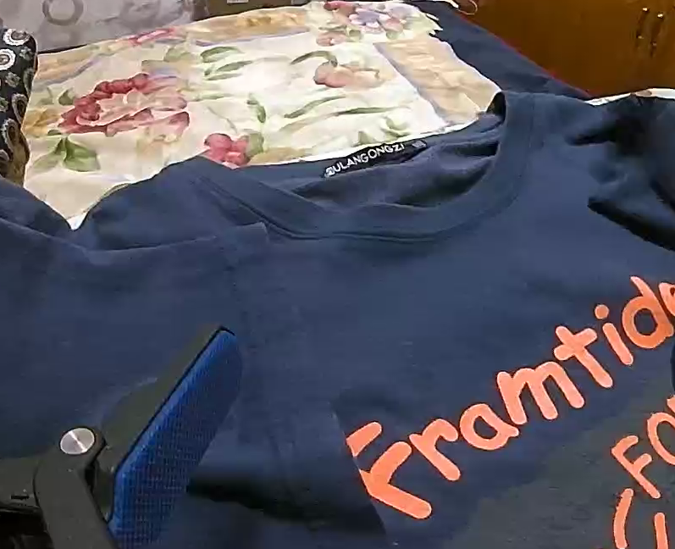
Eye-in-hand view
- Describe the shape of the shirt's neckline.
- The neckline is round and curved.
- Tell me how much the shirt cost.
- I can't tell what the shirt cost from the photo.
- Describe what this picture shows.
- A dark blue shirt with orange lettering lies spread out in front of a cream floral fabric, with part of a black and blue gripper at the lower left.
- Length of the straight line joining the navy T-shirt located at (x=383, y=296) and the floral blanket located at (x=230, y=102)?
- ~73.9 cm
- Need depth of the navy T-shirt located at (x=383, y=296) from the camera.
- ~20.4 cm
